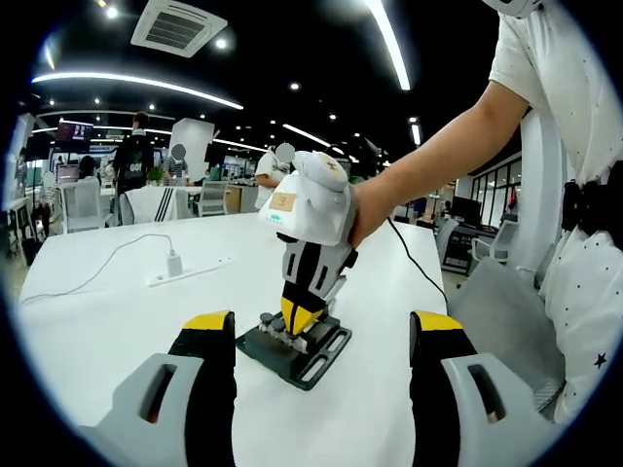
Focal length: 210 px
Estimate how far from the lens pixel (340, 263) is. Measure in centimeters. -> Depth: 20.2 cm.
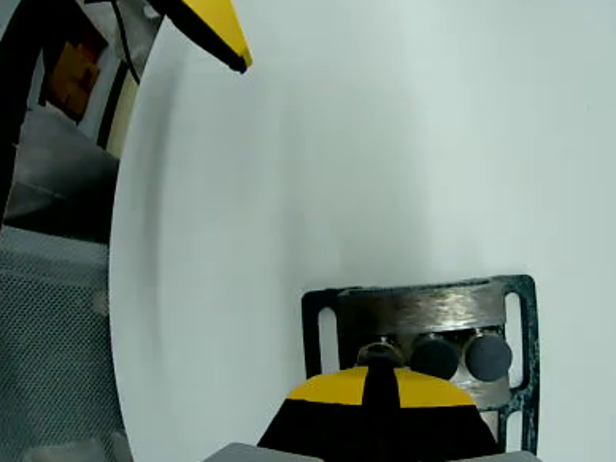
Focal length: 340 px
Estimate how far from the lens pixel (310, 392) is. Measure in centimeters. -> Depth: 8.8 cm.
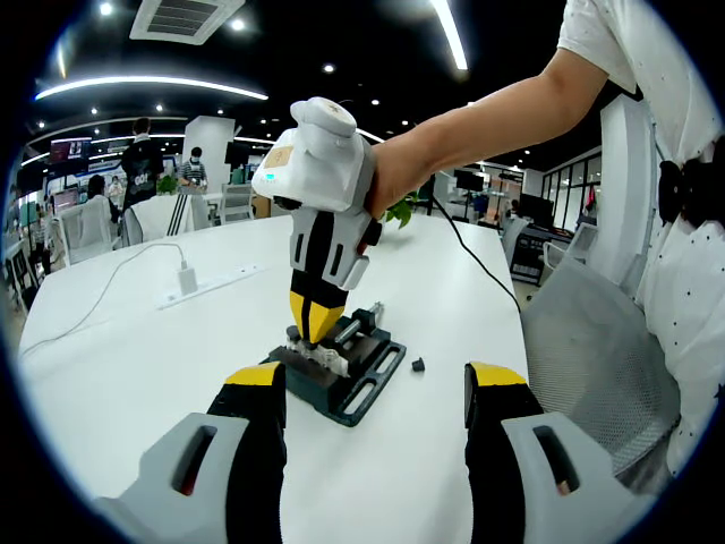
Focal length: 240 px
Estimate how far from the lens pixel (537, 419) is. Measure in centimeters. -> Depth: 5.0 cm.
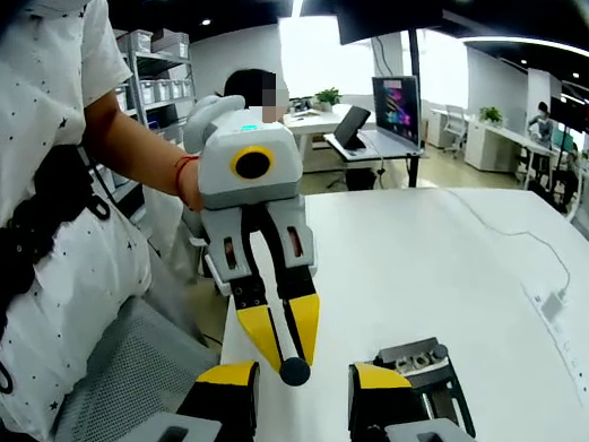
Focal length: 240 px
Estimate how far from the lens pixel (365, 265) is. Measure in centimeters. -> Depth: 43.0 cm.
